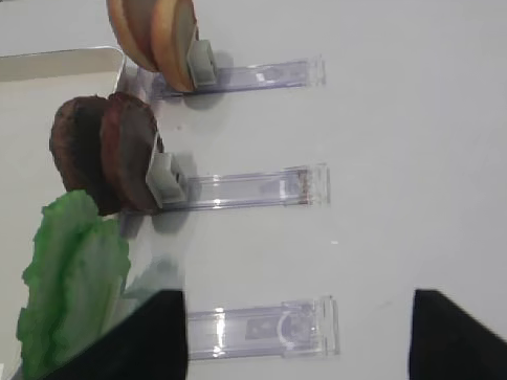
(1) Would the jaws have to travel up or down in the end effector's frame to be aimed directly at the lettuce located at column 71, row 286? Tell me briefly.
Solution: You'd move down.
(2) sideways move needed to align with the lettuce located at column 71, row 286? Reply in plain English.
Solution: 11.6 centimetres left to line up with the lettuce located at column 71, row 286.
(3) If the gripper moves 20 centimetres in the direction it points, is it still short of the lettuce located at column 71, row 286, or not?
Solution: No
